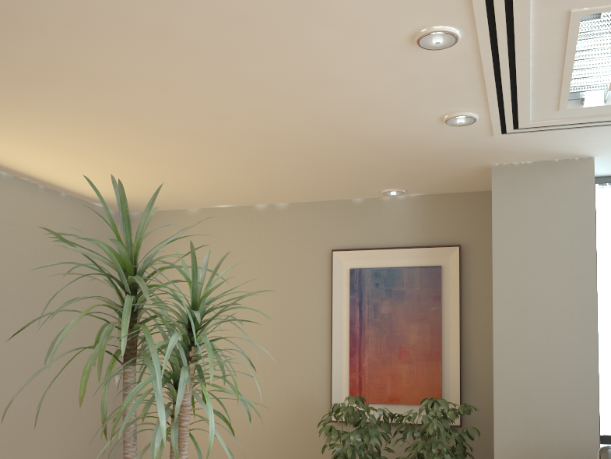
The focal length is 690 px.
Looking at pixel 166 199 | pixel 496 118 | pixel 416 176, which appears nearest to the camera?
pixel 496 118

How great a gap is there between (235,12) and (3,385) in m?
4.25

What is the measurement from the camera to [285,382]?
22.9 feet

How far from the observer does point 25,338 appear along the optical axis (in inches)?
248

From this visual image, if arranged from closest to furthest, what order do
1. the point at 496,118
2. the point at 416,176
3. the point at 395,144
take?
the point at 496,118, the point at 395,144, the point at 416,176

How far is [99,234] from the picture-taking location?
7.51m

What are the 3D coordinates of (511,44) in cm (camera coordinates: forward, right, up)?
(361, 105, 93)

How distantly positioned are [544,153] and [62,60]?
3.59 metres

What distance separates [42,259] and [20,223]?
0.43 metres

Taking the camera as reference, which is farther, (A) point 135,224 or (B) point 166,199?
(A) point 135,224

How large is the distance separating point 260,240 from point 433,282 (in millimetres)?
1895

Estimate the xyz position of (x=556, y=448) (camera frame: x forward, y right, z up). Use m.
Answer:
(5.23, 1.97, -1.71)

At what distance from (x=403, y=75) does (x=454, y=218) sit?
294 cm

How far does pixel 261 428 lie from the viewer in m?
6.96

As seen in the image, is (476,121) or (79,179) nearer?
(476,121)

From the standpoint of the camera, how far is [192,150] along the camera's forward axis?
5.51 metres

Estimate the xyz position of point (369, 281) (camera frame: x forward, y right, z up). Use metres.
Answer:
(6.85, 0.64, -0.52)

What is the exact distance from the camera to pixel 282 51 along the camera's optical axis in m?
3.74

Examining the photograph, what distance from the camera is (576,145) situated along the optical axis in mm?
5259

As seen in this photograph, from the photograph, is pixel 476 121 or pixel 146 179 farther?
pixel 146 179

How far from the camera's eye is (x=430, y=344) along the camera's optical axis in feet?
21.5

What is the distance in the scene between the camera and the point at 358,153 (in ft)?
18.2

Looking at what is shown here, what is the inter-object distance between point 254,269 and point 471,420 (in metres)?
2.70
